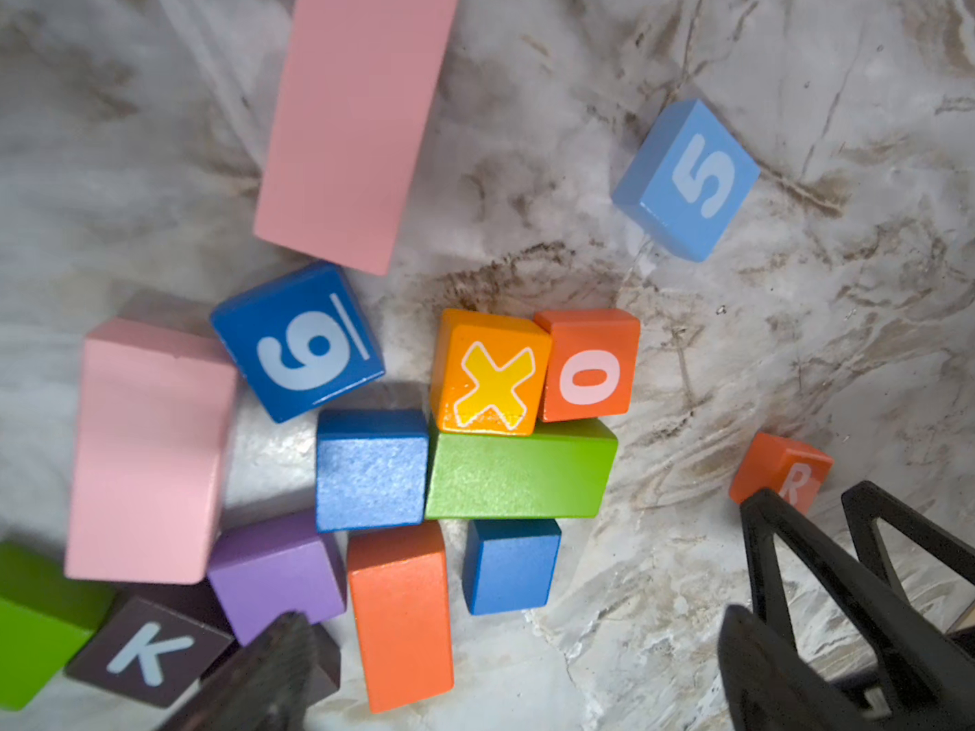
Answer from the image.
Operator: Would an on-camera flash light the long green block @ <543, 476> less strongly than the pink block @ <374, 7>? Return JSON.
Robot: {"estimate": "yes"}
Operator: If you average the pixel positions of the long green block @ <543, 476> and the pink block @ <374, 7>, is the result to the left or right of the pink block @ <374, 7>? Return JSON.
Robot: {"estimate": "right"}
Operator: If the frame were rotated by two half-turns, where would the pink block @ <374, 7> sit relative to the long green block @ <543, 476>, left or right? Return JSON.
Robot: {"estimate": "left"}
Operator: If a cord tied at the lens exactly reached the pink block @ <374, 7>, would it be too short for the long green block @ <543, 476>? Return JSON.
Robot: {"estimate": "yes"}
